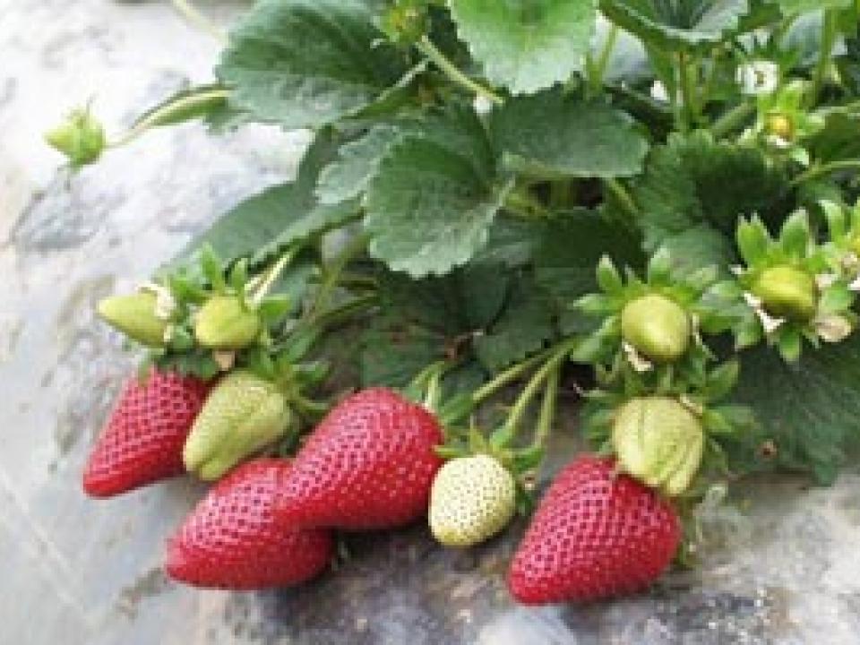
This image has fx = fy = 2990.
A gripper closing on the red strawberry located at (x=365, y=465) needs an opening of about three centimetres.
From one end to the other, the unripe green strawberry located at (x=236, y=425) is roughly three centimetres.
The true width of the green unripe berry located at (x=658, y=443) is two centimetres.
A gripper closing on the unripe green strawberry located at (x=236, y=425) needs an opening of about two centimetres.
